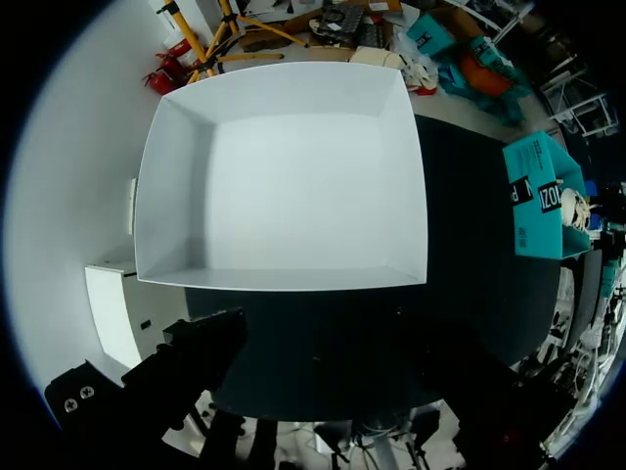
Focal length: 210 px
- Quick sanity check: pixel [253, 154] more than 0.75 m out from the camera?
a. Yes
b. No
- b.
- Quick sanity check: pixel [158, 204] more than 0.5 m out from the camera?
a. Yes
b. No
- b.
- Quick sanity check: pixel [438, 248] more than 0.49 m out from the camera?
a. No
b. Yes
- a.
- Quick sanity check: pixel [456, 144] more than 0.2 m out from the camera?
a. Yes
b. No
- a.
